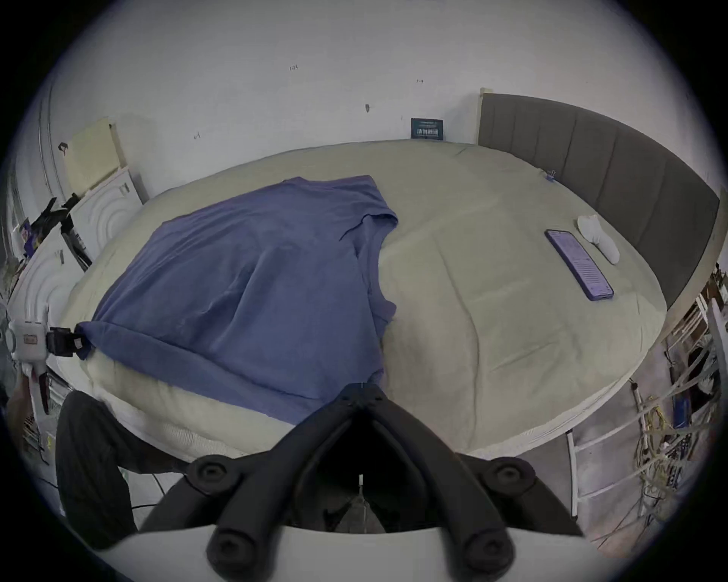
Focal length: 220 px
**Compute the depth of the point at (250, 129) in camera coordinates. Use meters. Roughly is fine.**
0.83

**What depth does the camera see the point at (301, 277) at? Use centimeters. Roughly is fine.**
24

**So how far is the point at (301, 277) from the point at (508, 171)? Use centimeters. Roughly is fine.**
66

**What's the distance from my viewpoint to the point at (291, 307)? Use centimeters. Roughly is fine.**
21

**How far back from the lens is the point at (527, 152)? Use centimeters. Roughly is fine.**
52

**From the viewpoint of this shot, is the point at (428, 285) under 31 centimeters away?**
yes

